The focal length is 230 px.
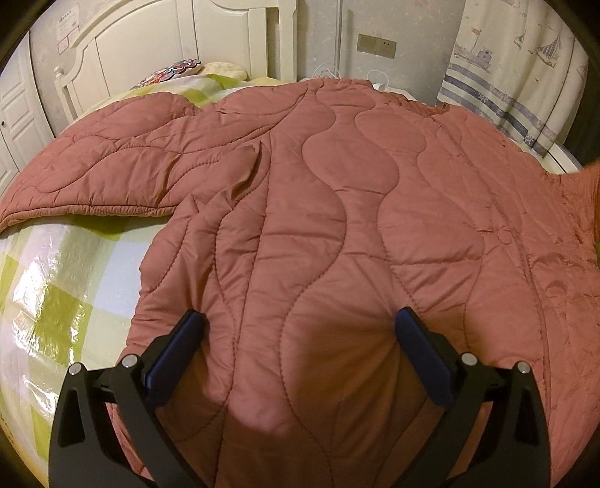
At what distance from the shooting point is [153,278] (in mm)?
99

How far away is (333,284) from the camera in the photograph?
10.0 cm

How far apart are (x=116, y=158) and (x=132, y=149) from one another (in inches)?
0.62

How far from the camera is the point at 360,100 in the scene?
240mm

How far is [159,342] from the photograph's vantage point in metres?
0.074

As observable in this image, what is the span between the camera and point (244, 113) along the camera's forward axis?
194 millimetres

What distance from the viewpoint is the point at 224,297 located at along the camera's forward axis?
0.098 m

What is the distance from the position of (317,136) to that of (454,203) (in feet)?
0.391

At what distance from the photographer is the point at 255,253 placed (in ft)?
0.352

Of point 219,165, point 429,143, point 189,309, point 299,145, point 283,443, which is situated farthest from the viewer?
point 429,143

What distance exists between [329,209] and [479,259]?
99 millimetres

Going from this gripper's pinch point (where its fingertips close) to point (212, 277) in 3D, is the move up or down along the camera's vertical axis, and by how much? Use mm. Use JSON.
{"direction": "up", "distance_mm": 21}

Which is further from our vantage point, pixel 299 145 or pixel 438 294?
pixel 299 145

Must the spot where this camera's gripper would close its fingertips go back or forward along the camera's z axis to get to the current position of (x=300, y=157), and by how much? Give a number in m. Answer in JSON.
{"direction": "forward", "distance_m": 0.024}

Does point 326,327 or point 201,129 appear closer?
point 326,327

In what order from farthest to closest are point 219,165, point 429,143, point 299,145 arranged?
point 429,143
point 299,145
point 219,165

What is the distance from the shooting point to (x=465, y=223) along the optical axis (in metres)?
0.125

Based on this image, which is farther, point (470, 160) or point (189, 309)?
point (470, 160)

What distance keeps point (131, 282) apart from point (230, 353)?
3.70 inches

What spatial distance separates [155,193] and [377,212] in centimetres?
14.8

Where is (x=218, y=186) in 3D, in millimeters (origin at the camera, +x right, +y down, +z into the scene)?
(-48, -37, 130)

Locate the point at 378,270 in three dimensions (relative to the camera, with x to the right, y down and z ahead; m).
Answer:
(0.038, 0.011, 0.105)

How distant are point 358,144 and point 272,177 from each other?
0.083 m

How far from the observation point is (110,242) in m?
0.141

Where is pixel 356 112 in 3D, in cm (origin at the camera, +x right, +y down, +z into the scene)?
(6.2, -14.6, 21.4)

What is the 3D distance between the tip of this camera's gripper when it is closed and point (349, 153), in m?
0.118

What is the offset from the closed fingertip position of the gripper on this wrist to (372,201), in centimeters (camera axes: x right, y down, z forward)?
(4.5, -6.3, 0.2)
